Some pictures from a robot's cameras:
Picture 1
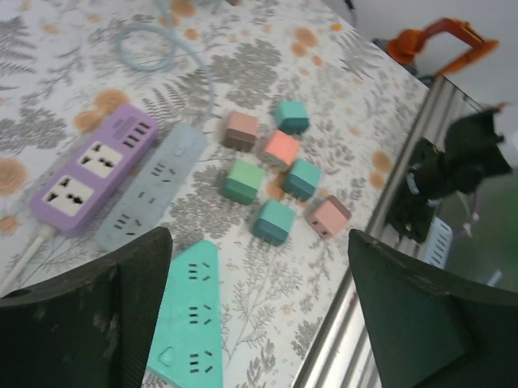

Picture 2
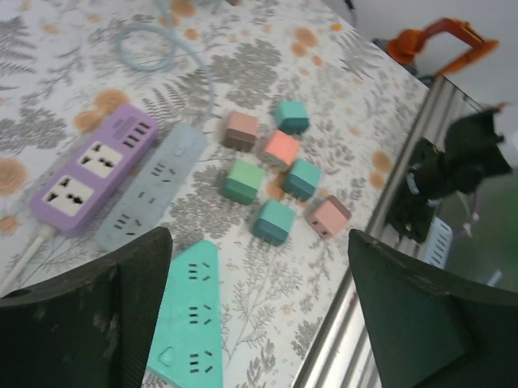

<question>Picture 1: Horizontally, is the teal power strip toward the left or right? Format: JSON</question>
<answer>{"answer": "left"}</answer>
